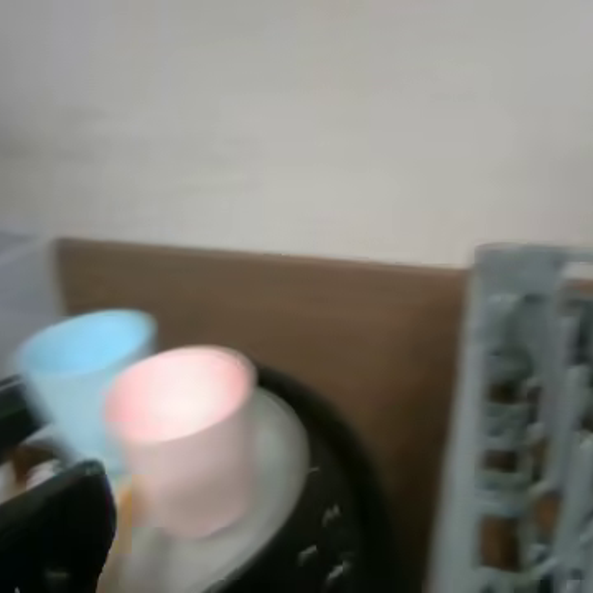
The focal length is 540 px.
Would a 4 in advance along the gripper axis move the fingertips beyond the level of the small pink cup at (180, 396)?

no

Would a rightward motion of the gripper carry it toward the small light-blue cup at (74, 356)?

no

hey, in this photo is the small pink cup at (180, 396) on the left or right side of the small light-blue cup at (74, 356)?

right

